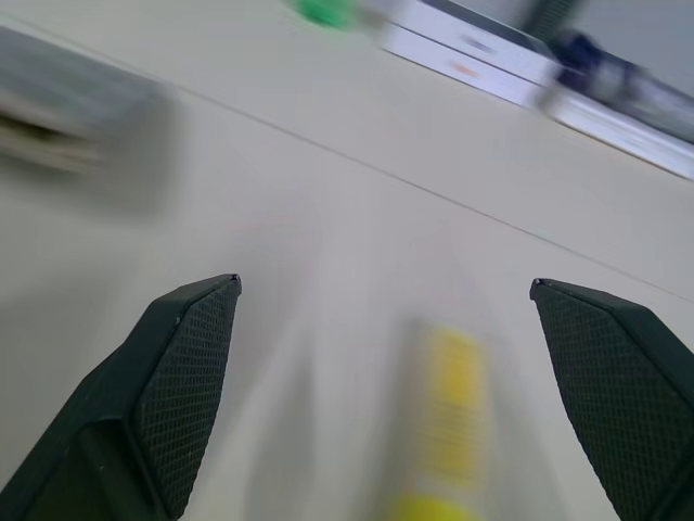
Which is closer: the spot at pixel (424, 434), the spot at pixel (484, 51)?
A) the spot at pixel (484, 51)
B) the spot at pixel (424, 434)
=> B) the spot at pixel (424, 434)
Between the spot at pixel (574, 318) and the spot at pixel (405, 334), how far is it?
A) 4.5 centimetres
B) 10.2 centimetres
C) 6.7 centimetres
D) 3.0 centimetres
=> B) 10.2 centimetres
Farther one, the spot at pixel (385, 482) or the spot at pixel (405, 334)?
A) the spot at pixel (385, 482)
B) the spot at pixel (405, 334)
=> B) the spot at pixel (405, 334)
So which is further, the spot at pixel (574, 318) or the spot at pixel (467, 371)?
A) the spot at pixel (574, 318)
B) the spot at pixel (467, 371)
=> B) the spot at pixel (467, 371)
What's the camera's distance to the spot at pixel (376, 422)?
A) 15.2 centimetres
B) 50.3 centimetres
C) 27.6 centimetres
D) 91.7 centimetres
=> A) 15.2 centimetres
